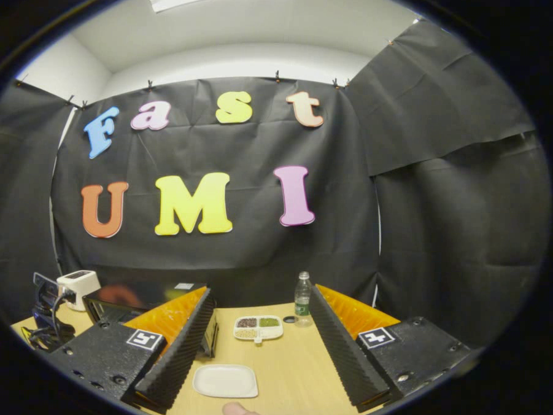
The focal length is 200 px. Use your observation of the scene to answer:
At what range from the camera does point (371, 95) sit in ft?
2.773

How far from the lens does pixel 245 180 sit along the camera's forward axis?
92.7 centimetres

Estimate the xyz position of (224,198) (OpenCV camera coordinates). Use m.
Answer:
(-0.241, -0.048, 0.894)

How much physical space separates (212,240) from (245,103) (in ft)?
2.842

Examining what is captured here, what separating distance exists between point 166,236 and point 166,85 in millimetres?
1045

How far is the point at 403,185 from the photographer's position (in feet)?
2.562

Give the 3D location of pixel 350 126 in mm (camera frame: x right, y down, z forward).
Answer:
(458, -551, 1045)

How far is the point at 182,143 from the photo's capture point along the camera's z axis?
0.878 metres

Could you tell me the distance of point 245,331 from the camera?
53.3cm

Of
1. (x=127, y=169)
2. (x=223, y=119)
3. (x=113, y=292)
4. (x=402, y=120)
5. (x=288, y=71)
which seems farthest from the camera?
(x=288, y=71)

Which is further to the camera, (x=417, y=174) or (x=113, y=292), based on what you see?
(x=417, y=174)

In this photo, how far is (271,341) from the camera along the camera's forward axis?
1.592ft

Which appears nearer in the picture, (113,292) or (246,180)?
(113,292)

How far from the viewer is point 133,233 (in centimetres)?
74.4

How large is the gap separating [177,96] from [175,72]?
0.298 m

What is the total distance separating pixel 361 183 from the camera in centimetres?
101.0

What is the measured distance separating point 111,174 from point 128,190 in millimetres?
166
